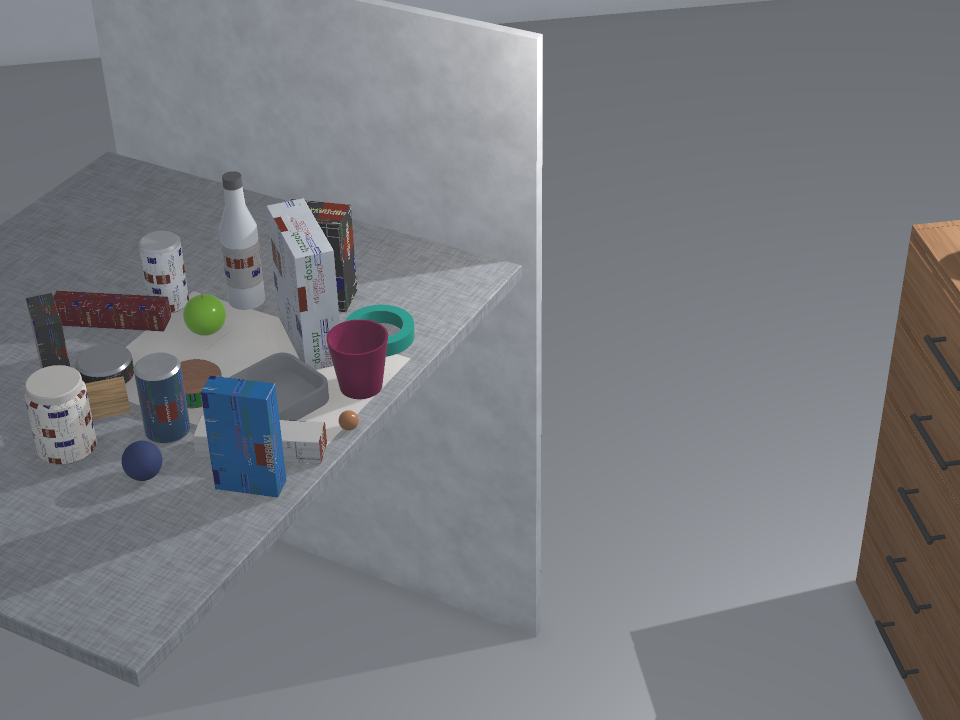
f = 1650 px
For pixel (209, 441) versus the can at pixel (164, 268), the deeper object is the can at pixel (164, 268).
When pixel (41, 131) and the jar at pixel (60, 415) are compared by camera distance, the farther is pixel (41, 131).
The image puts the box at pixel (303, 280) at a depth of 2.44 m.
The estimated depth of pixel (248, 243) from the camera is 2.61 m.
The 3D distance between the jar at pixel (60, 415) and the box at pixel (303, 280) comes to 0.40 m.
